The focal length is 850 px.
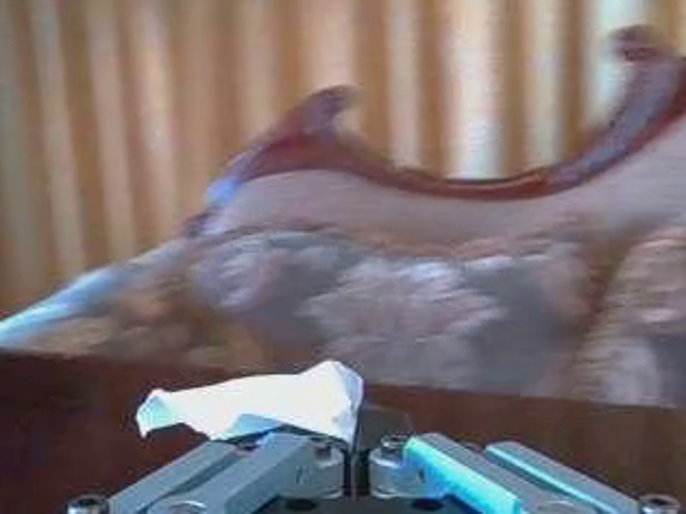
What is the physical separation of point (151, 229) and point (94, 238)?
20.2 centimetres

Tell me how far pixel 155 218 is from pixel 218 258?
102.2 centimetres

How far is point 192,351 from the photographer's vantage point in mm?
1439

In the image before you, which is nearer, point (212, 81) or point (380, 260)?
point (380, 260)

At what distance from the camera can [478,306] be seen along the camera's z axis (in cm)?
138.6

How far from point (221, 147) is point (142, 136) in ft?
0.813

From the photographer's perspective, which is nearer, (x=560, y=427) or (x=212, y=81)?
(x=560, y=427)

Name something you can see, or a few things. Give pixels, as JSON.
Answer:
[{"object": "white scrap", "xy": [251, 404]}]

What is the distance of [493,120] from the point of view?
2.094m

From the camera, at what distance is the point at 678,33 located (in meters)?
1.917

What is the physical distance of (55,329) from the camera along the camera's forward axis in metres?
1.317

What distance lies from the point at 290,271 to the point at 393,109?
2.769 feet

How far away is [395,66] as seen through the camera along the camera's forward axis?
215.1cm

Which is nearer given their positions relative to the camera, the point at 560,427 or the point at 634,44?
the point at 560,427

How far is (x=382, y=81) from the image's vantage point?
7.124ft

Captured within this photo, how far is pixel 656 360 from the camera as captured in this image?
4.127ft

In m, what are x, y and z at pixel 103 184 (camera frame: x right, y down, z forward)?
(-0.712, -0.219, 2.501)

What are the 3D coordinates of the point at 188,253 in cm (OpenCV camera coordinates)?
(-30.9, -0.8, 169.6)
